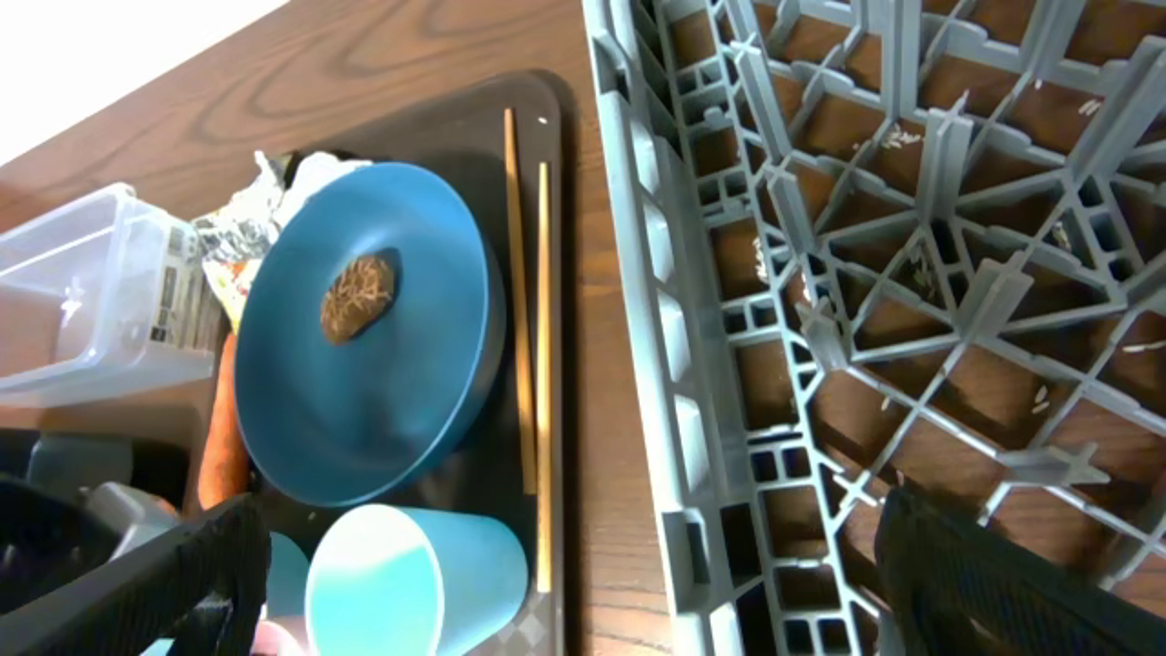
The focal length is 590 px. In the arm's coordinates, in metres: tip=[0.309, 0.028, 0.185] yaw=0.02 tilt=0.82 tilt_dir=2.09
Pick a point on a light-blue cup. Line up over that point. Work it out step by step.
Light-blue cup: at (450, 600)
Where the gripper would land: (776, 510)
Gap right in the picture: about -0.115 m
Gap up in the picture: about -0.035 m
Picture right, in the arm's axes = (cos(yaw), sin(yaw)) = (cos(0.02), sin(0.02)) = (1.000, 0.020)
Picture up, in the arm's axes = (-sin(yaw), cos(yaw)) = (-0.020, 1.000)
Move = gap right * picture right + gap up * picture up = -0.115 * (1.000, 0.020) + (-0.035) * (-0.020, 1.000) = (-0.114, -0.037) m
New position = tip + move = (0.309, 0.028) + (-0.114, -0.037) = (0.195, -0.009) m
Length of the move = sqrt((-0.114)^2 + (-0.037)^2) = 0.120 m
Lined up before the move (within 0.02 m)? 0.120 >= 0.02, so no
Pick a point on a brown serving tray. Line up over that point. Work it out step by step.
Brown serving tray: at (443, 135)
Where the gripper would land: (776, 510)
Gap right in the picture: about -0.203 m
Gap up in the picture: about 0.244 m
Picture right, in the arm's axes = (cos(yaw), sin(yaw)) = (cos(0.02), sin(0.02)) = (1.000, 0.020)
Picture up, in the arm's axes = (-sin(yaw), cos(yaw)) = (-0.020, 1.000)
Move = gap right * picture right + gap up * picture up = -0.203 * (1.000, 0.020) + 0.244 * (-0.020, 1.000) = (-0.208, 0.240) m
New position = tip + move = (0.309, 0.028) + (-0.208, 0.240) = (0.101, 0.268) m
Length of the move = sqrt((-0.208)^2 + 0.240^2) = 0.318 m
Lined up before the move (within 0.02 m)? 0.318 >= 0.02, so no
